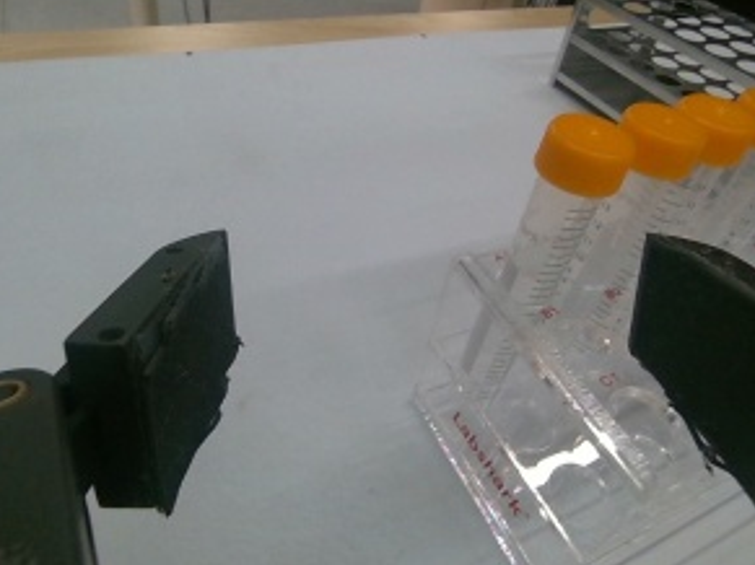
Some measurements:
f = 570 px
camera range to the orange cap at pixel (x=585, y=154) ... 12.4 centimetres
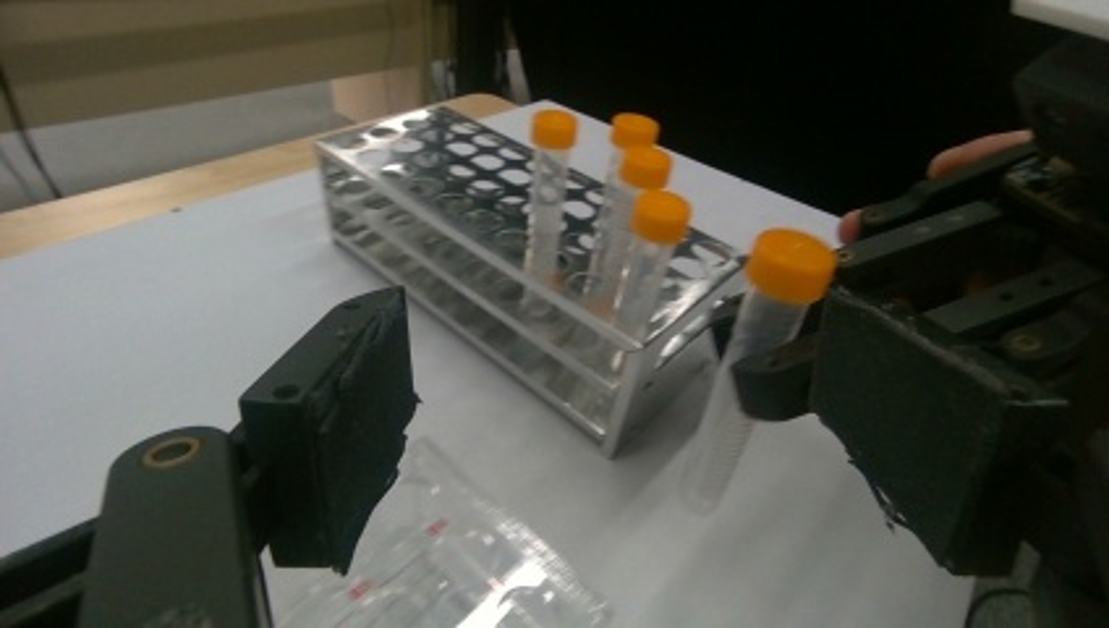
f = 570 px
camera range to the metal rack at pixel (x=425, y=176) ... 31.9 centimetres
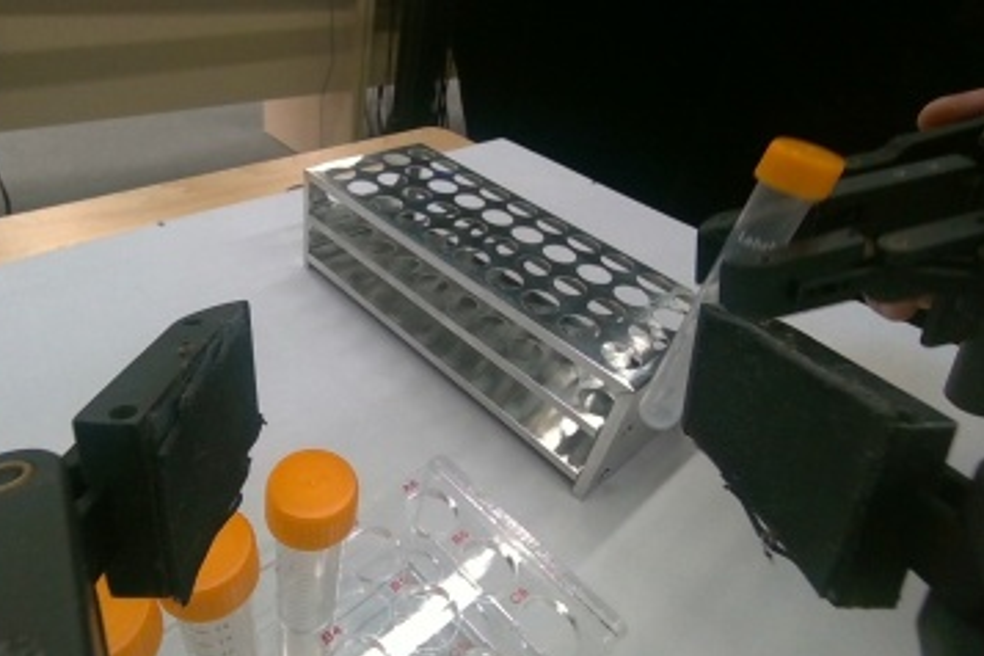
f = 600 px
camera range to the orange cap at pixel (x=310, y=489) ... 13.2 centimetres
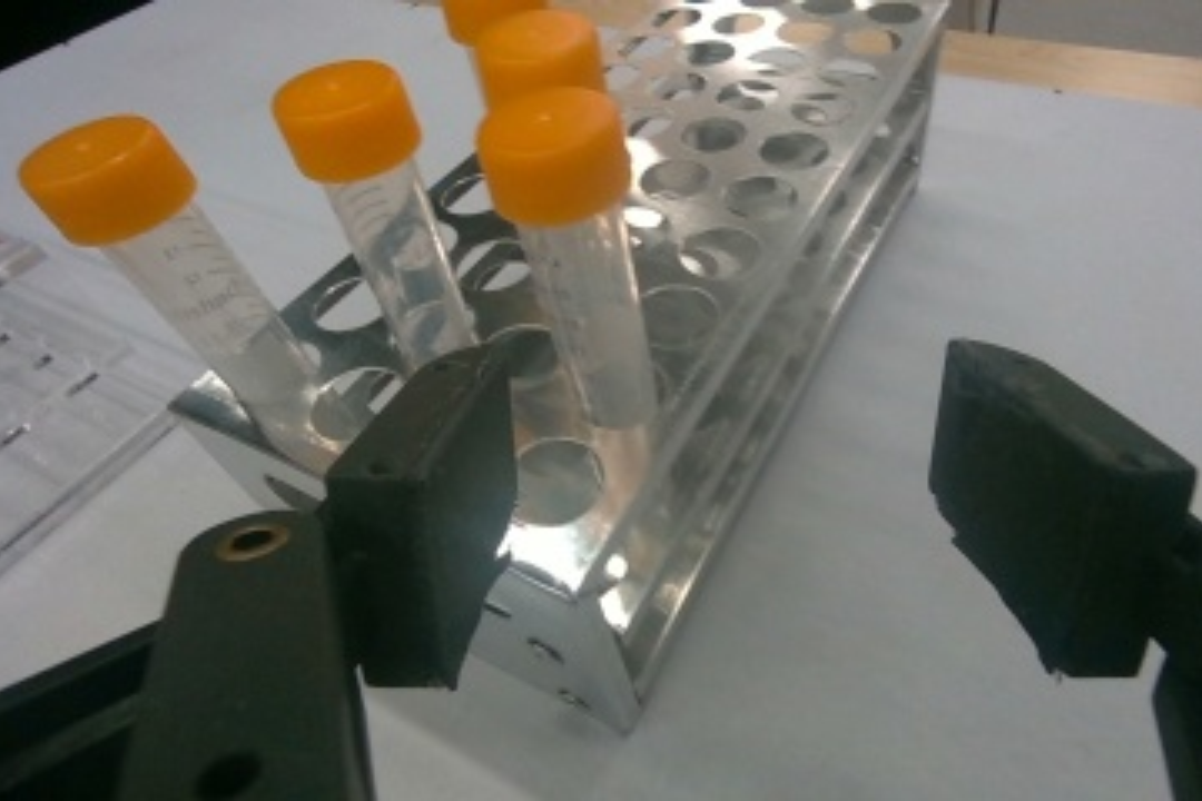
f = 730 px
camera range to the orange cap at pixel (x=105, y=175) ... 10.8 centimetres
